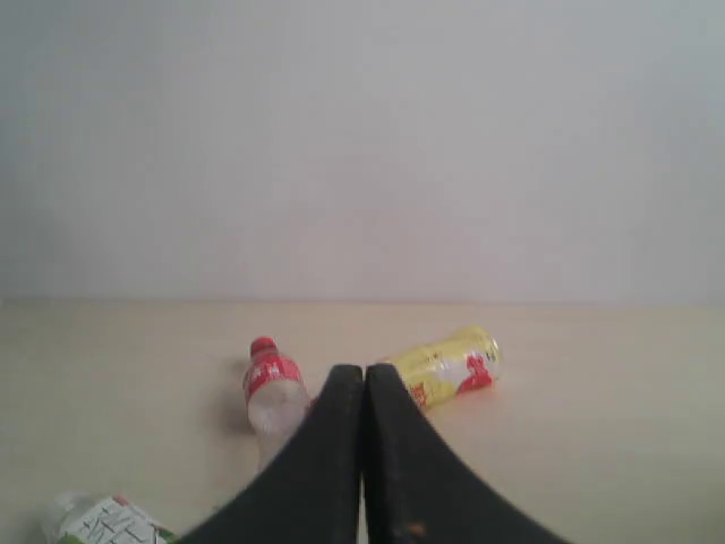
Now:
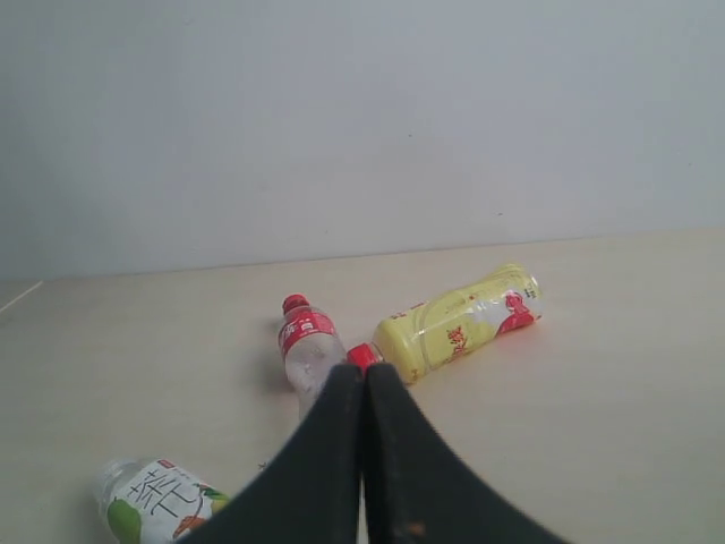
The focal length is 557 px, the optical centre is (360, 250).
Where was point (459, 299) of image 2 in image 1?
[423, 356]
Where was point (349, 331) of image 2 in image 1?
[314, 378]
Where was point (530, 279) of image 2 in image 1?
[492, 342]
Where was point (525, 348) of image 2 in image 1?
[482, 408]
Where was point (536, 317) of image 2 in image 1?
[494, 379]
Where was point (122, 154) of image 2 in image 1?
[105, 183]
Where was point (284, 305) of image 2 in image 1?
[252, 346]
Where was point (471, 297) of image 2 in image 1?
[435, 355]
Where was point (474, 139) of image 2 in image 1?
[448, 203]
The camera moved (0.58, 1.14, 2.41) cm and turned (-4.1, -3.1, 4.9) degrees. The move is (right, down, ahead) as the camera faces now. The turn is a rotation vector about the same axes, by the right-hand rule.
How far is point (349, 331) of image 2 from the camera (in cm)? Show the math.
In image 1: (314, 378)
Lens distortion: small
With the camera's turn undone = (314, 378) rotated by (4.1, 3.1, -4.9) degrees = (354, 339)
Disparity in y = 339 − 331 = 8 px, too small to triangulate
Depth ≈ 64.2 cm
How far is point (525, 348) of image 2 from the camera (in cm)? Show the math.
In image 1: (482, 408)
Lens distortion: small
With the camera's turn undone = (482, 408) rotated by (4.1, 3.1, -4.9) degrees = (523, 355)
Disparity in y = 355 − 348 = 7 px, too small to triangulate
Depth ≈ 53.2 cm
